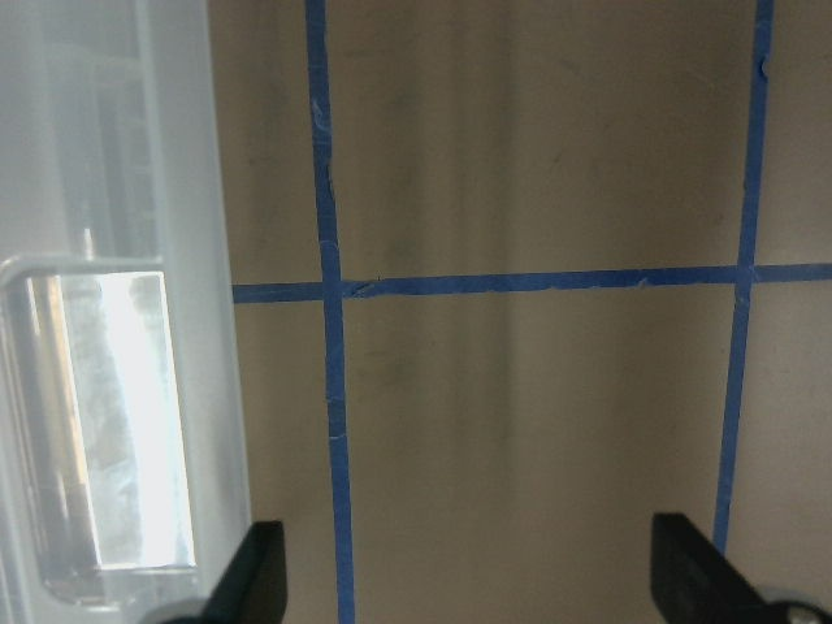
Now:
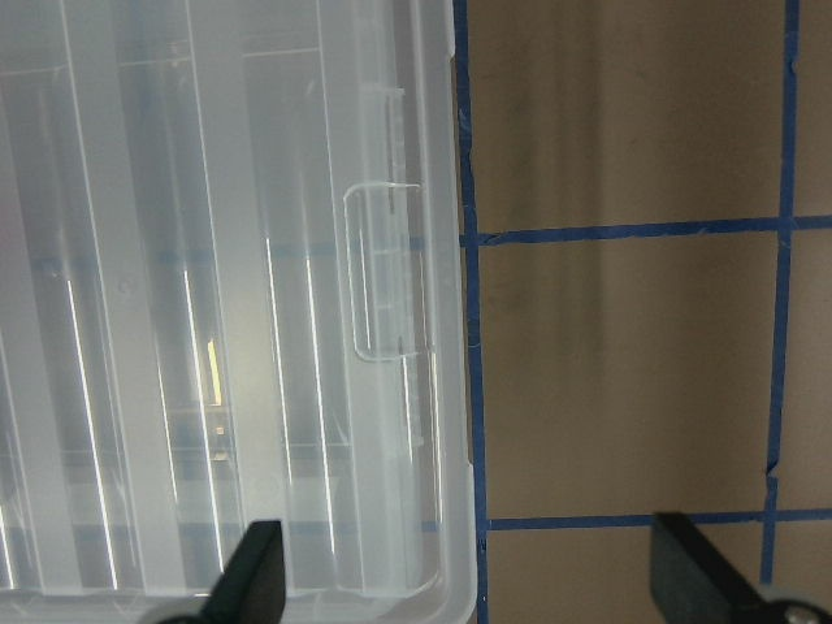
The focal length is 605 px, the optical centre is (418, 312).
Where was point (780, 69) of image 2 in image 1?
[748, 70]
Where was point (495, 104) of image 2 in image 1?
[366, 95]
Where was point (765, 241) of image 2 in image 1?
[719, 296]
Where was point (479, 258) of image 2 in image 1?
[343, 314]
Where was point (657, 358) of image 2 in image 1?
[581, 447]
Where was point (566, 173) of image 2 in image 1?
[465, 199]
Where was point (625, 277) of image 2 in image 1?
[543, 343]
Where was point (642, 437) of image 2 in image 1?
[561, 548]
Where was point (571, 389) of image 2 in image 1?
[469, 491]
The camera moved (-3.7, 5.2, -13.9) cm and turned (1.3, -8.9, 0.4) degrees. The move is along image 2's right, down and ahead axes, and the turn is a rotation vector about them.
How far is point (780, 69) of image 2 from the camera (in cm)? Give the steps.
Match in image 1: (748, 70)
Lens distortion: small
Without the rotation = (748, 70) rotated by (-1.3, 8.9, -0.4) degrees = (876, 58)
Parallax in x = 876 - 780 = 96 px
Pixels from centre = 876 - 418 = 458 px
Depth = (focal length * move right - pixels from centre * move ahead) / parallax = (605 * (-3.7) - 458 * (-13.9)) / 96 = (-2238.5 - (-6366.2)) / 96 = 4127.7 / 96 = 43.0 cm
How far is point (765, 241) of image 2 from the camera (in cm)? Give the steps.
Match in image 1: (719, 296)
Lens distortion: small
Without the rotation = (719, 296) rotated by (-1.3, 8.9, -0.4) degrees = (847, 306)
Parallax in x = 847 - 765 = 82 px
Pixels from centre = 847 - 418 = 429 px
Depth = (focal length * move right - pixels from centre * move ahead) / parallax = (605 * (-3.7) - 429 * (-13.9)) / 82 = (-2238.5 - (-5963.1)) / 82 = 3724.6 / 82 = 45.4 cm
